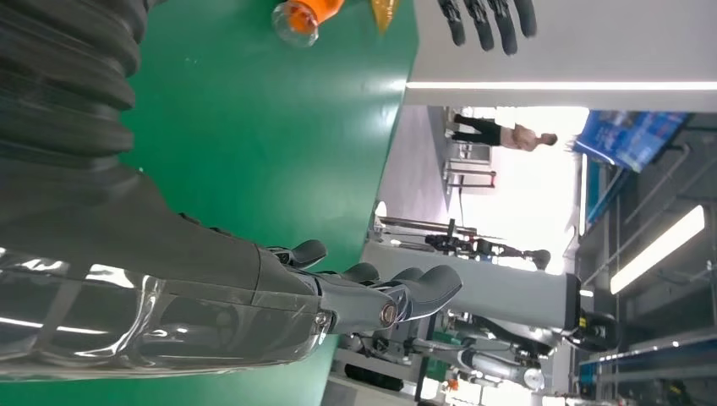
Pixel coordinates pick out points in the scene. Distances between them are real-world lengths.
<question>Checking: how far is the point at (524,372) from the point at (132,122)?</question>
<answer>180.8 centimetres</answer>
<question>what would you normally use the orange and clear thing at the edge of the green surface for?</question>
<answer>it looks like a bottle, which is normally used for holding a drink.</answer>
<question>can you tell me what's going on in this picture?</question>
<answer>a dark grey robot arm and hand reach over a green tabletop in a bright indoor space, with a person standing in the background and other robotic equipment nearby, all seen sideways.</answer>
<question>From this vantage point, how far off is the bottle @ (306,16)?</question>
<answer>45.2 centimetres</answer>
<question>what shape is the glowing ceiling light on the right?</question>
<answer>it's a long, thin rectangle.</answer>
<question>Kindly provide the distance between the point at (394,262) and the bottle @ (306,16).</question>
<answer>135.0 centimetres</answer>
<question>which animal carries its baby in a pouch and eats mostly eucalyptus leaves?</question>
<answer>that's the koala.</answer>
